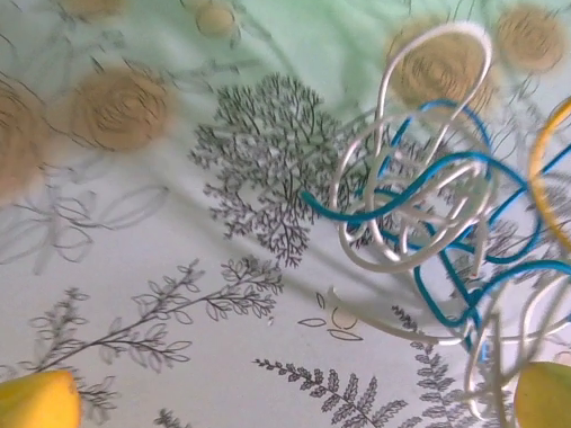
I'd like the distance from the camera to the spot at pixel <288, 290>. No need to be exact. Say it as you would aloud.
One hundred twenty-six millimetres.

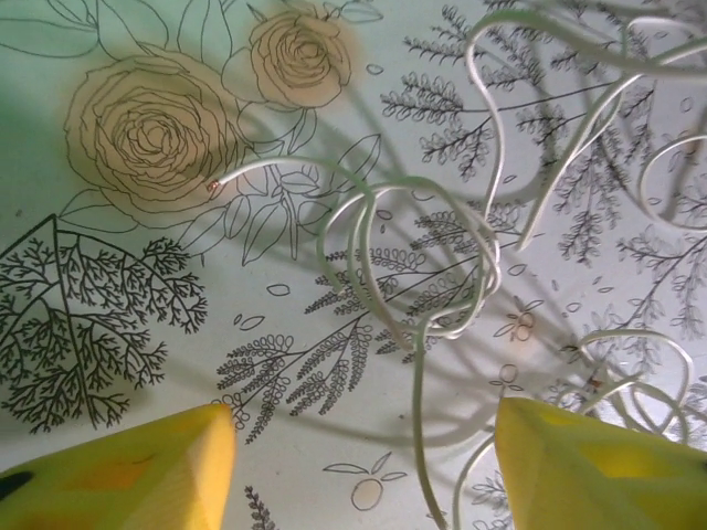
I'd like the distance from the camera to the spot at pixel <450, 182>. No need to be exact. Say it as you would aloud.
One hundred twenty-three millimetres.

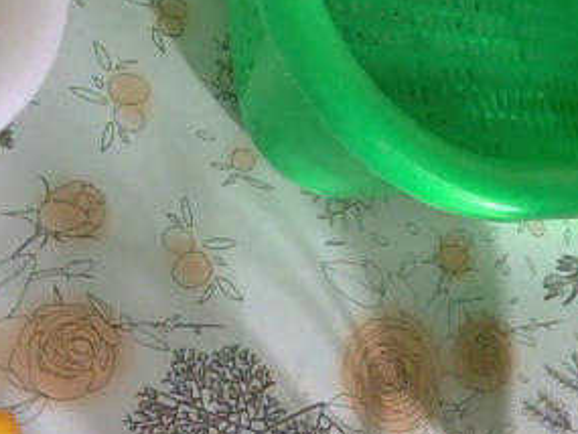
I'd like the distance from the camera to the spot at pixel <169, 347>. No need to be exact. Say it as you would aloud.
Two hundred forty-one millimetres.

